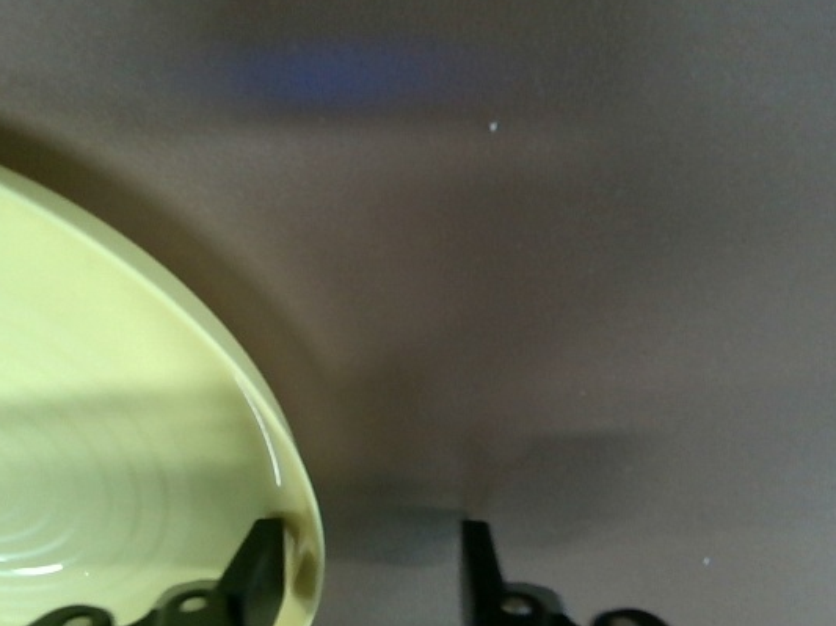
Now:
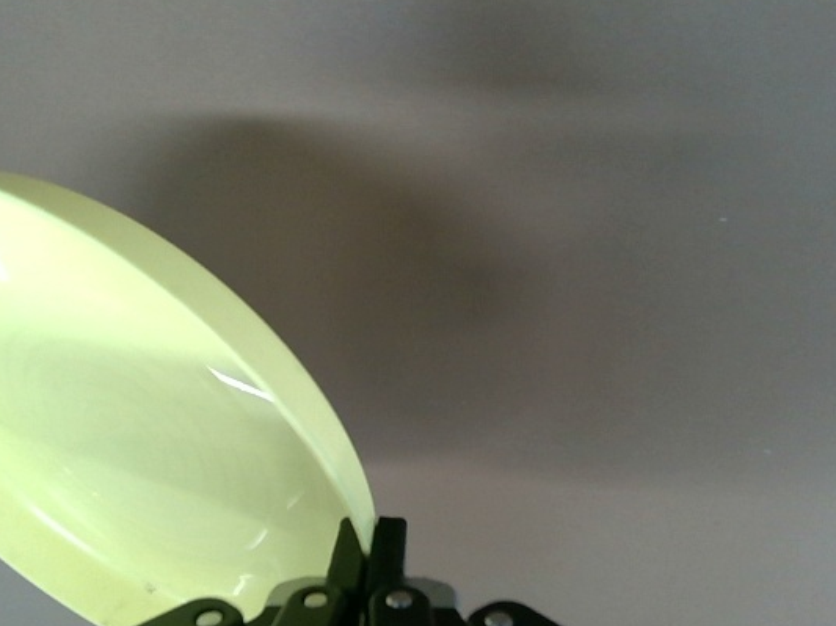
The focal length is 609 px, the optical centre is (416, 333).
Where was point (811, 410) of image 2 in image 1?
[766, 491]
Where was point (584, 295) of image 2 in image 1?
[265, 354]
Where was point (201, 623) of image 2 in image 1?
on the gripper
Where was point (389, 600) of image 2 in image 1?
on the gripper
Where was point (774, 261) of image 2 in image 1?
[631, 222]
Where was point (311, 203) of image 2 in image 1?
out of view
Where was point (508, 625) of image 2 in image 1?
on the gripper
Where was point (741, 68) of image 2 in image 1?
out of view
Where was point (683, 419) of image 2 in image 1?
[536, 541]
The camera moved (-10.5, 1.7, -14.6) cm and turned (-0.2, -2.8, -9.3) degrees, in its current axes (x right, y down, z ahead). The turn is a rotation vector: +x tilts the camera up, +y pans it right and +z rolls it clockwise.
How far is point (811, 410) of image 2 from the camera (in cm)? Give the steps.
Match in image 1: (766, 491)
Lens distortion: small
Corrected for the turn = (766, 491) rotated by (0.2, 2.8, 9.3) degrees = (775, 552)
Shift in y = 552 − 410 = 142 px
Pixels from centre = 552 − 333 = 219 px
Depth = (focal length × move down − pixels from centre × move ahead) / shift = (609 × 1.7 − 219 × (-14.6)) / 142 = (1035.3 − (-3197.4)) / 142 = 4232.7 / 142 = 29.8 cm
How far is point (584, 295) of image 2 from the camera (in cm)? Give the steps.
Match in image 1: (265, 354)
Lens distortion: small
Corrected for the turn = (265, 354) rotated by (0.2, 2.8, 9.3) degrees = (295, 330)
Shift in x = 295 − 584 = -289 px
Pixels from centre = 295 − 416 = -121 px
Depth = (focal length × move right − pixels from centre × move ahead) / shift = (609 × (-10.5) − (-121) × (-14.6)) / (-289) = (-6394.5 − 1766.6) / (-289) = -8161.1 / (-289) = 28.2 cm
